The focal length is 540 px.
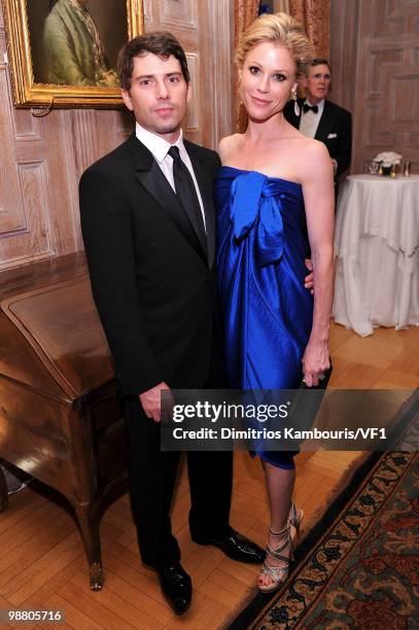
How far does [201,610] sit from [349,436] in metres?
1.52

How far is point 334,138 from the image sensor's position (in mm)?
4883

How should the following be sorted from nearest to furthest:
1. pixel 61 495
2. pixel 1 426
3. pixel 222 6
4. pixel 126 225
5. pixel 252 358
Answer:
pixel 126 225, pixel 252 358, pixel 1 426, pixel 61 495, pixel 222 6

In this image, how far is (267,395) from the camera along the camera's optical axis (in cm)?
191

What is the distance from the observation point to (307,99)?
4980mm

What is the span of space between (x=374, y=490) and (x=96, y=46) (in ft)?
8.62

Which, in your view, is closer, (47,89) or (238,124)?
(47,89)

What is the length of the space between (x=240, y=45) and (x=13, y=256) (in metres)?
1.43

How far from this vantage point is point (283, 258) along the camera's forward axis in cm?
181

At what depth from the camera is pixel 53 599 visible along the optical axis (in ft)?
7.01

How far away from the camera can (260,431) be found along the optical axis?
6.41 feet

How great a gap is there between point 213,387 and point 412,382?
231 cm

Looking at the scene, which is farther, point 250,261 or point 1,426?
point 1,426

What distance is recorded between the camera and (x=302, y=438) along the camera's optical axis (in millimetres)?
2010

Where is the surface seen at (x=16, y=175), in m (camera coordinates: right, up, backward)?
(-0.89, 0.65, -2.51)

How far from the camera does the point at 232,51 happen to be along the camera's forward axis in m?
3.62

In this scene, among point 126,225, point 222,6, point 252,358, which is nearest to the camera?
point 126,225

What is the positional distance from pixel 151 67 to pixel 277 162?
0.49 metres

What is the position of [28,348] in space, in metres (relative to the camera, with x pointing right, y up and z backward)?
(-0.66, -0.12, -1.96)

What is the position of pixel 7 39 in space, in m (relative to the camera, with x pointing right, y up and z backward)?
(-0.87, 1.19, -2.33)

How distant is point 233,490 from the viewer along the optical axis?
2.76m

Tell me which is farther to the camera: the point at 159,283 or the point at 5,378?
the point at 5,378

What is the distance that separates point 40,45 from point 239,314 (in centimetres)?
161
